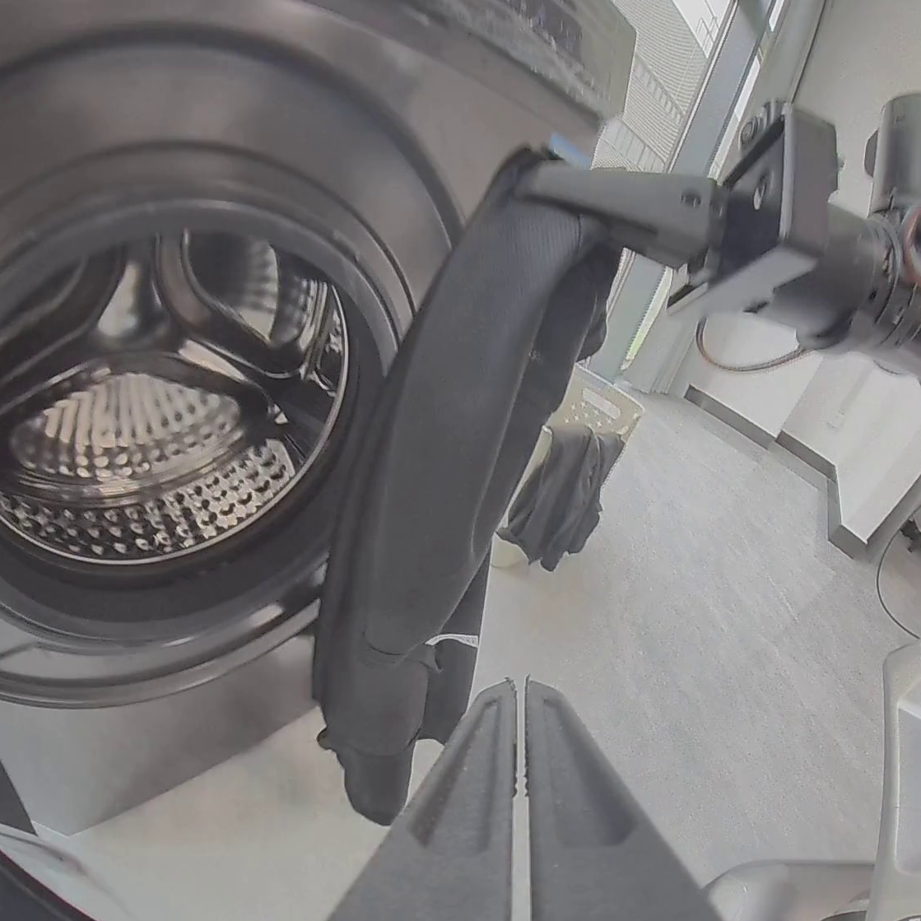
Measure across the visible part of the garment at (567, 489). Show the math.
Physical span ≈ 25.0 cm
Edge pixels: (530, 561), (597, 432)
Apparent span = sqrt((597 - 530)^2 + (561 - 432)^2) = 145 px
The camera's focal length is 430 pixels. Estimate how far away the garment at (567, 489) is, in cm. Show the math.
Depth = focal length * physical span / apparent span = 430 * 25.0 / 145 = 74.1 cm
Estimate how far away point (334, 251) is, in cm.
21.0
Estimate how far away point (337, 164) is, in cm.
18.3
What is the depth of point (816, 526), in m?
1.58
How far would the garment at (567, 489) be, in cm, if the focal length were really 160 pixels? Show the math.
Depth = focal length * physical span / apparent span = 160 * 25.0 / 145 = 27.6 cm
